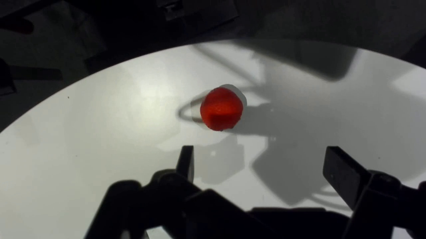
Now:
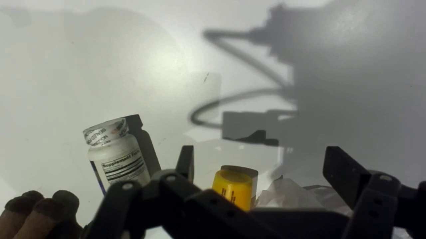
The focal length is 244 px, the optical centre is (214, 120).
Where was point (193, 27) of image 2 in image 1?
[175, 140]
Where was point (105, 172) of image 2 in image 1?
out of view
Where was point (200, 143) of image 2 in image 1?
hidden
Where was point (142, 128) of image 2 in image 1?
hidden
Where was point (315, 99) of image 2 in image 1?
[275, 186]
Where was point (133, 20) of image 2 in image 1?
[127, 137]
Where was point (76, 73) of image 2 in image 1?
[79, 179]
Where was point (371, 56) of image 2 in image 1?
[311, 153]
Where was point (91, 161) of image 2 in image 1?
out of view
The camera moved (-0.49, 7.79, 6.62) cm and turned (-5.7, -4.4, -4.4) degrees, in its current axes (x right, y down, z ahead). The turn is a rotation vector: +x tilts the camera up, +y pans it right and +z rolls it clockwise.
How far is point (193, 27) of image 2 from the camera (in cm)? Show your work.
In image 1: (175, 140)
Lens distortion: small
Corrected for the turn = (175, 140) rotated by (5.7, 4.4, 4.4) degrees = (194, 113)
Disparity in y = 113 - 27 = 86 px
Pixels from centre = 113 - 120 = -7 px
Depth = (focal length * move down - pixels from centre * move ahead) / disparity = (244 * 7.79 - (-7) * 6.62) / 86 = (1900.76 - (-46.34)) / 86 = 1947.1 / 86 = 22.6 cm
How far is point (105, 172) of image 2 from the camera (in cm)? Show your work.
In image 1: out of view, so can't triangulate
Estimated depth ~ 22.0 cm
